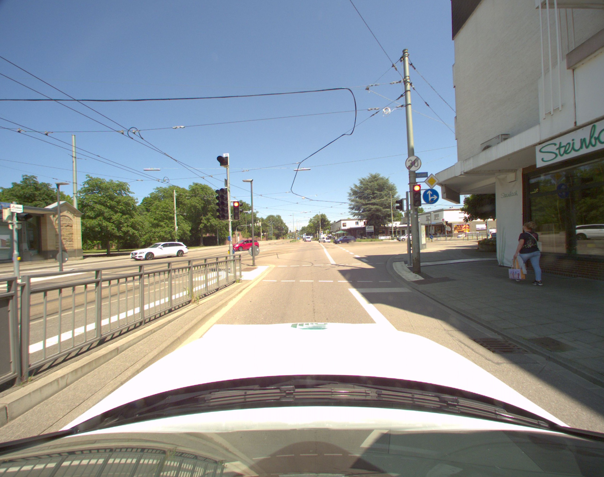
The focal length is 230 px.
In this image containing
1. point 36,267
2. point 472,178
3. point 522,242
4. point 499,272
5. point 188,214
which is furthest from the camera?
point 188,214

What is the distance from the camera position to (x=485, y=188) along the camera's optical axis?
9.53 metres

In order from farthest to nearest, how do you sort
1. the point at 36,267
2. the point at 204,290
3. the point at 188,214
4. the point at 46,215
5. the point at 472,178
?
the point at 188,214 → the point at 46,215 → the point at 36,267 → the point at 472,178 → the point at 204,290

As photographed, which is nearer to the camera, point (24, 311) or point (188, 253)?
point (24, 311)

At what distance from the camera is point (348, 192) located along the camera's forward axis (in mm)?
65767

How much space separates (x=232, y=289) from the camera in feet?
21.3

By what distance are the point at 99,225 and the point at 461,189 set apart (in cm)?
3306

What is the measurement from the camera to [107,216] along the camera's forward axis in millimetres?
25427

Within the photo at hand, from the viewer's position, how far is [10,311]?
530 cm

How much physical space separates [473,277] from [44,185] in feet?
141

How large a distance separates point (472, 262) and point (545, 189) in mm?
3649

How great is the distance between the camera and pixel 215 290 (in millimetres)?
6355

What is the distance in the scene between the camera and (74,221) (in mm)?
21461

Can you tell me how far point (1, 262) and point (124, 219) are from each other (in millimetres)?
17434

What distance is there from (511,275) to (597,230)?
94.7 inches

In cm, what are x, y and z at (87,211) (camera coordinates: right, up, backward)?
(-2426, 285, -2505)

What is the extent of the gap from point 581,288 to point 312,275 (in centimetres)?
708

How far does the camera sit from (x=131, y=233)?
27.0m

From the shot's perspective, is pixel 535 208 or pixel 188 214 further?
pixel 188 214

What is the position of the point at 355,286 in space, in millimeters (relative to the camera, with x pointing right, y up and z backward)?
(1516, -1500, -7004)

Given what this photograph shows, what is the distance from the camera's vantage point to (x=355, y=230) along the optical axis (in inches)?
2913

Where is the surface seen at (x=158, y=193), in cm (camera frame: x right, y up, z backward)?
(-3161, 927, -4832)

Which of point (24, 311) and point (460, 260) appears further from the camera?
point (460, 260)
